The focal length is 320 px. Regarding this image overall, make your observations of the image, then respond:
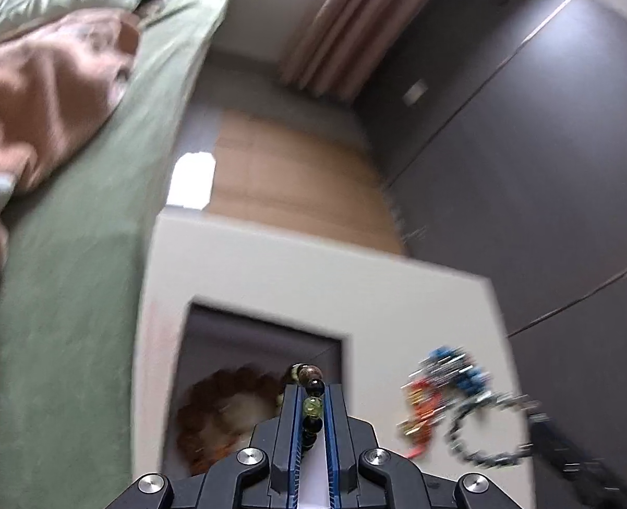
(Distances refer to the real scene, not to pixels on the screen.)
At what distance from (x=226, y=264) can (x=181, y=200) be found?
66.0 centimetres

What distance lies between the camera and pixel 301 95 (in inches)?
58.82

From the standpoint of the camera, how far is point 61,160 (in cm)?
23.0

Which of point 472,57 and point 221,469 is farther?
point 472,57

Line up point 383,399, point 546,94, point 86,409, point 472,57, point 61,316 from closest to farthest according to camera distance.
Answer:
1. point 86,409
2. point 61,316
3. point 383,399
4. point 546,94
5. point 472,57

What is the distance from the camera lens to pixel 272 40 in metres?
1.325

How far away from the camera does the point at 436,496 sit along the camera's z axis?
0.184 feet

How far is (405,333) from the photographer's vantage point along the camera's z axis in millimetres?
312

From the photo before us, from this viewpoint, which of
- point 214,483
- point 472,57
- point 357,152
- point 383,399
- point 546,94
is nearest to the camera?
point 214,483

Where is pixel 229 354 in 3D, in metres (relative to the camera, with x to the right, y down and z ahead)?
(-0.055, 0.064, 0.196)

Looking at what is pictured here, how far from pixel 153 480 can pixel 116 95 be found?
398mm

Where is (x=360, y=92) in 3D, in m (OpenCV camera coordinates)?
(0.247, -0.889, 1.569)

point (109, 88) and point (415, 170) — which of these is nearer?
point (109, 88)

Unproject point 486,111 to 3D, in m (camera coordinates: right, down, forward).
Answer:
(0.545, -0.485, 0.855)

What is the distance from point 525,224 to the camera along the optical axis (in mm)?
708

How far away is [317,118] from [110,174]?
4.305 ft

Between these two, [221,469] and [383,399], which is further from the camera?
[383,399]

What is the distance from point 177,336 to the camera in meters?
0.210

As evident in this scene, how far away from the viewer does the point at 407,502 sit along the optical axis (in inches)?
2.00

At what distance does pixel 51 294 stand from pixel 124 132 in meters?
0.208

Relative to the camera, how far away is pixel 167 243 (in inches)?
9.75

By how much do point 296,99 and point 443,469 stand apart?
1.560m

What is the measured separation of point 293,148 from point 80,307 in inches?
43.50
